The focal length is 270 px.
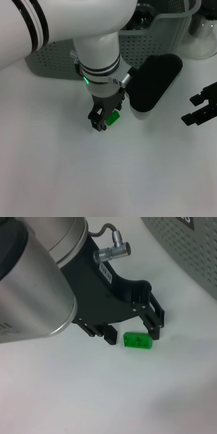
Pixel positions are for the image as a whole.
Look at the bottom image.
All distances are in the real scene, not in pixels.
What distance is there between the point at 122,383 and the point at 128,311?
0.098m

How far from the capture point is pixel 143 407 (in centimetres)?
28.3

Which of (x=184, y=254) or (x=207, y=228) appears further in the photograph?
(x=184, y=254)

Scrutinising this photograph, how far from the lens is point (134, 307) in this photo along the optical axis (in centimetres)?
24.0

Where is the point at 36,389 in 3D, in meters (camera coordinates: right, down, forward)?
(-0.089, 0.079, 0.341)

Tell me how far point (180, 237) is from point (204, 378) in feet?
0.493

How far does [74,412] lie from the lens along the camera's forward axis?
308 mm

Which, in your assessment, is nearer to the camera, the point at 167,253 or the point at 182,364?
the point at 182,364

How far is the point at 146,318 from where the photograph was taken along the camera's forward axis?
0.260 metres

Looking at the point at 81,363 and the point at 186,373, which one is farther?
the point at 81,363

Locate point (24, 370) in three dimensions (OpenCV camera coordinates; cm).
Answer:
(-10.9, 5.9, 36.2)

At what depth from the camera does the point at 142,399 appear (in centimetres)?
28.7

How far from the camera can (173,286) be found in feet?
1.136

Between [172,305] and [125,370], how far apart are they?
0.326ft

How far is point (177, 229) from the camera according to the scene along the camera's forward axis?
0.287 metres

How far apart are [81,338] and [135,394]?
0.353 ft

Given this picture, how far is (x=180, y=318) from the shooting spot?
320 mm
